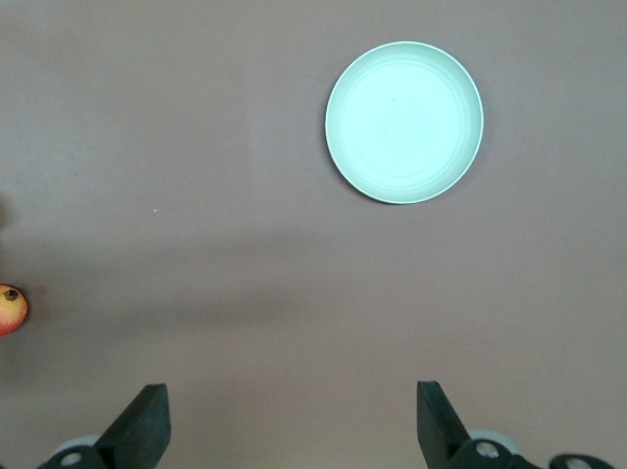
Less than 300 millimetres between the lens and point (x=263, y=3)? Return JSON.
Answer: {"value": false}
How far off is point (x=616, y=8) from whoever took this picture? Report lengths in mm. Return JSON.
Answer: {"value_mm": 586}
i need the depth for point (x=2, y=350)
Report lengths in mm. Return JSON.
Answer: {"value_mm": 674}
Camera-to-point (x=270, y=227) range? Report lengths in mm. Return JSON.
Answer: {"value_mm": 639}
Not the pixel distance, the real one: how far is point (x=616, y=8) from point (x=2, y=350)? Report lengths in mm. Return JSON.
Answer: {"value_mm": 1060}
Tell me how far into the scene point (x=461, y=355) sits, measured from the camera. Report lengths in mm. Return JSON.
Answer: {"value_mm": 661}
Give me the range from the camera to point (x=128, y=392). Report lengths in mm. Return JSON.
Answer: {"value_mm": 679}
